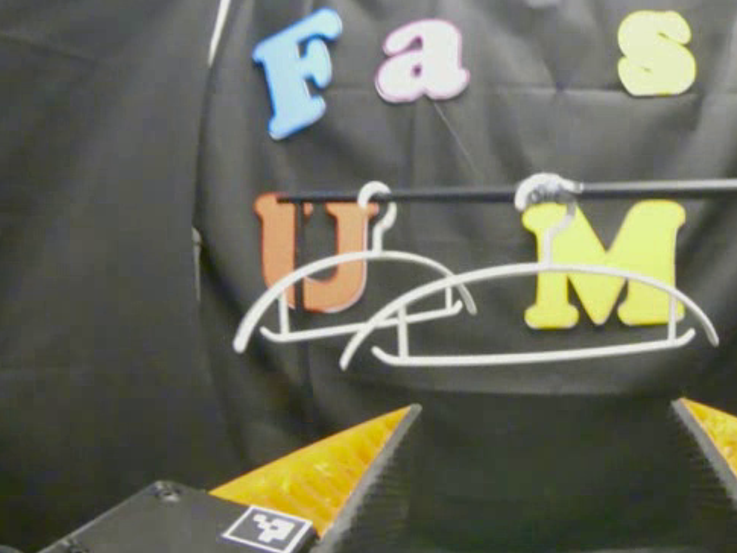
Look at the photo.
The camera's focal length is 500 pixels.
1. Please tell me the depth of the spot at pixel [386, 234] as seen from the camera. Report lengths in centimetres.
101.5
2. Please tell me the depth of the spot at pixel [713, 152] as seen from the camera. Report lengths in centimetres.
74.4
3. Please tell me the depth of the spot at pixel [718, 43] as seen from the camera. Report lengths in centimetres.
70.5
